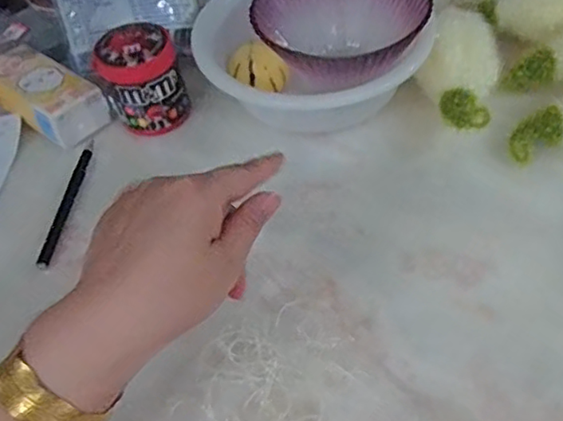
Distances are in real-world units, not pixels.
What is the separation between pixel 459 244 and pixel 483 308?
5.7cm

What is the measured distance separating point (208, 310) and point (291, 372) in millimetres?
102

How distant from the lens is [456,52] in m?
0.492

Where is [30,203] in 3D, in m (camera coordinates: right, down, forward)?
(-0.201, -0.004, 0.498)

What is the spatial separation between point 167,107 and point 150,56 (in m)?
0.048

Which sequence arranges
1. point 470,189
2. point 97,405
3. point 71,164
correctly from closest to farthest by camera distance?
1. point 97,405
2. point 470,189
3. point 71,164

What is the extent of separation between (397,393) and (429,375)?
0.085 ft

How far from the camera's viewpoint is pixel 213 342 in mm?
381

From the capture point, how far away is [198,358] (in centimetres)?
37.9

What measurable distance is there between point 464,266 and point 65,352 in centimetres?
28.1

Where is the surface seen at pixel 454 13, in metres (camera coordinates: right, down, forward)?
(0.152, -0.170, 0.524)

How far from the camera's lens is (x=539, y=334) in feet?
1.251

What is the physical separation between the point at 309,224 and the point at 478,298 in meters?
0.138

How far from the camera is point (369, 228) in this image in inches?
18.05

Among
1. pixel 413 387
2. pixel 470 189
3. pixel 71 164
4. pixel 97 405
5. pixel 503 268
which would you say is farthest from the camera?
pixel 71 164

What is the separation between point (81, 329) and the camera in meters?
0.273

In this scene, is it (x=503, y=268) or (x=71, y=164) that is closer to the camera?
(x=503, y=268)

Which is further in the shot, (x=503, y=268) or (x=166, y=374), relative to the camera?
(x=503, y=268)

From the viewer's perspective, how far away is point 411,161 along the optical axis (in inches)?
19.87

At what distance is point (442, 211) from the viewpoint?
460 mm

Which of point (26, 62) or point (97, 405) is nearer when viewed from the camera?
point (97, 405)

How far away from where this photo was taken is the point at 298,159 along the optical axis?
19.93 inches

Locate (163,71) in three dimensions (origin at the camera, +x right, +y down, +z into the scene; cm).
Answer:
(-9.5, -11.3, 51.0)
